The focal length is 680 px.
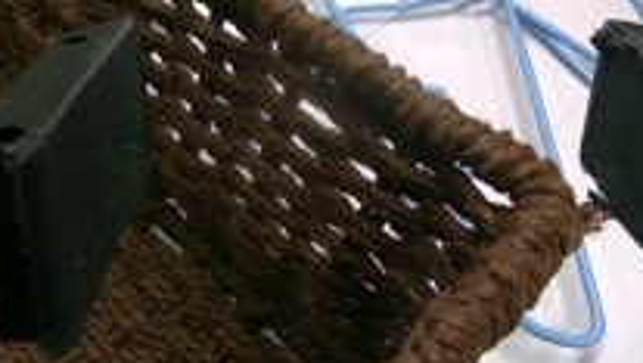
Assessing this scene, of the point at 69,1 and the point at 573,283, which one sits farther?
the point at 573,283

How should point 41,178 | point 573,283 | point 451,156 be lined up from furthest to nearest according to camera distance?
point 573,283
point 451,156
point 41,178

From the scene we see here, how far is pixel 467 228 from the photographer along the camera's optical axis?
0.13 meters

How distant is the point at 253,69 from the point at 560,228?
0.08 metres

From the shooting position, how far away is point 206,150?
0.18 metres

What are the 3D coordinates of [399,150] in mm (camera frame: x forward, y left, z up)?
(132, -15, 6)

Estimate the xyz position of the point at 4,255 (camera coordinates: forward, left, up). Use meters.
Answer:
(0.079, 0.037, -0.009)

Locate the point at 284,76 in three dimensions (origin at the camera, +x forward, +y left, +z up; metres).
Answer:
(0.145, 0.008, 0.023)

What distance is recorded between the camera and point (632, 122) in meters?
0.10

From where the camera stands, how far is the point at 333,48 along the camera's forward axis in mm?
131

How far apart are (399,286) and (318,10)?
0.641 ft

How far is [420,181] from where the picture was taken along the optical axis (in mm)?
132

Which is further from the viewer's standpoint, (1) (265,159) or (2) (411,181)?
(1) (265,159)

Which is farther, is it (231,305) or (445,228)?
(231,305)

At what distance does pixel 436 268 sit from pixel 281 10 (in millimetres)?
62

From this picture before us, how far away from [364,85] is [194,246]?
116 mm

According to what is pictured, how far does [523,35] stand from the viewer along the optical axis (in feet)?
1.04

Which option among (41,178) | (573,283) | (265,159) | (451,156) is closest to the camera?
(41,178)

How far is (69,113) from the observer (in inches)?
3.26

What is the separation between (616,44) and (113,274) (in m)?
0.17

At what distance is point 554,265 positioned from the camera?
107 mm

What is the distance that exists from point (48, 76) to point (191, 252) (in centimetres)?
14.3

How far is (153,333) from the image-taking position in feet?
0.69
